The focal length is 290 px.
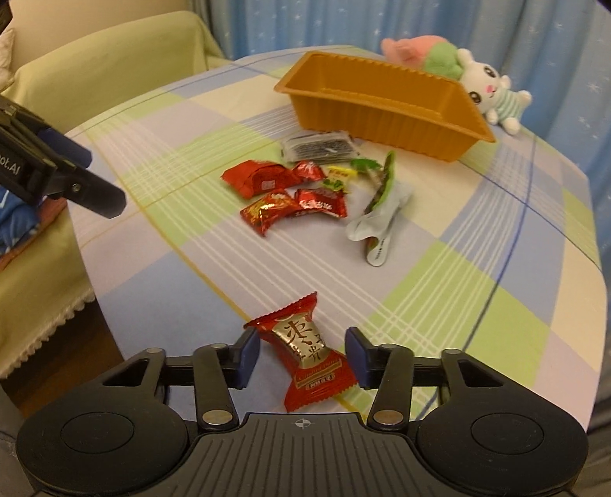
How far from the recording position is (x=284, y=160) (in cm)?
30.1

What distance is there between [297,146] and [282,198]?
0.280ft

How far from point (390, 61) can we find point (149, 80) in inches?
42.72

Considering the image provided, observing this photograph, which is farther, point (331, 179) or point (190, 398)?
point (331, 179)

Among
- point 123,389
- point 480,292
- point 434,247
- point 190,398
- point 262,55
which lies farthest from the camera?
point 262,55

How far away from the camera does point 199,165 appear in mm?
302

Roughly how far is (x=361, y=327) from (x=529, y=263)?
214mm

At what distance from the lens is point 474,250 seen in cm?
25.2

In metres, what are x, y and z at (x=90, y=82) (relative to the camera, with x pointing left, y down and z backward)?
(0.903, -0.720, -0.828)

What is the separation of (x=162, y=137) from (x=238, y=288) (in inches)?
10.59

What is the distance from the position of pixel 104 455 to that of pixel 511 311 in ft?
0.932

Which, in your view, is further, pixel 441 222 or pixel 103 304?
pixel 441 222

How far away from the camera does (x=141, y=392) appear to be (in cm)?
5.8

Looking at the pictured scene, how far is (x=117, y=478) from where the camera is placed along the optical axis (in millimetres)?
30

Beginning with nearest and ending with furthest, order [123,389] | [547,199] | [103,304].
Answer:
[123,389] → [103,304] → [547,199]

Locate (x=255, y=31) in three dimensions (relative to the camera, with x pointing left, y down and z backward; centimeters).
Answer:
(22.0, -98.9, -104.3)

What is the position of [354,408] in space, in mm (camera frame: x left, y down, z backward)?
(-31, 99, -160)

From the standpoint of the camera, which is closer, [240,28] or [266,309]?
[266,309]

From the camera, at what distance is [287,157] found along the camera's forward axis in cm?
29.7

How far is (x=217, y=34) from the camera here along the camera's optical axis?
44.68 inches

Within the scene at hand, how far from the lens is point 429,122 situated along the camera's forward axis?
0.295 meters

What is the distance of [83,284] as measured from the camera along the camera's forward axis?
2.592 feet

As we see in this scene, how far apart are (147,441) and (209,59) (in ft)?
5.123
